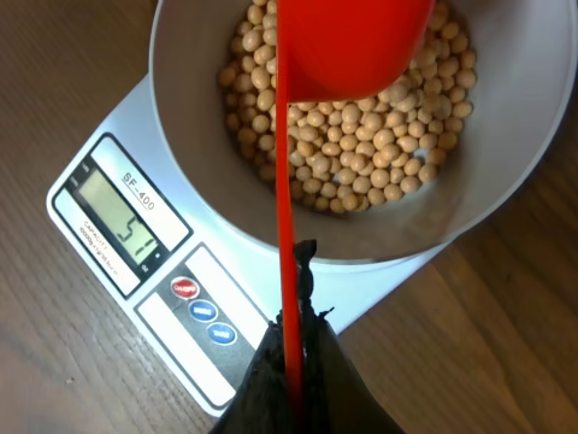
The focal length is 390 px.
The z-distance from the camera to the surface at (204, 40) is 5 inches.
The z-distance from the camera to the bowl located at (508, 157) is 4 inches.
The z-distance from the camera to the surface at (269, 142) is 6 inches.
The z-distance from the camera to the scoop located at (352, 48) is 3 inches.
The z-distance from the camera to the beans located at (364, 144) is 6 inches.
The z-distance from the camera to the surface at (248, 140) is 6 inches.
